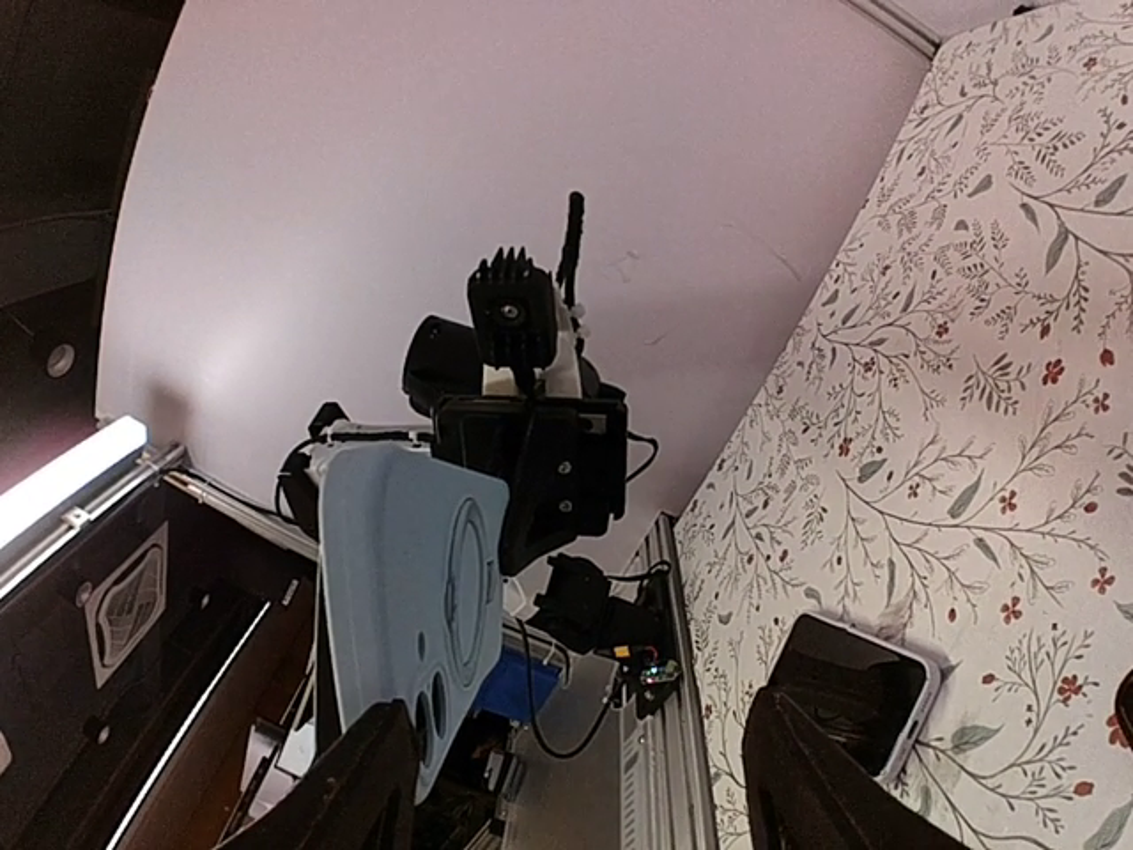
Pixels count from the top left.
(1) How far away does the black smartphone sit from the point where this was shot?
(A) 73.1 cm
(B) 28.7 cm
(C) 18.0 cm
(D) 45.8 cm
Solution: B
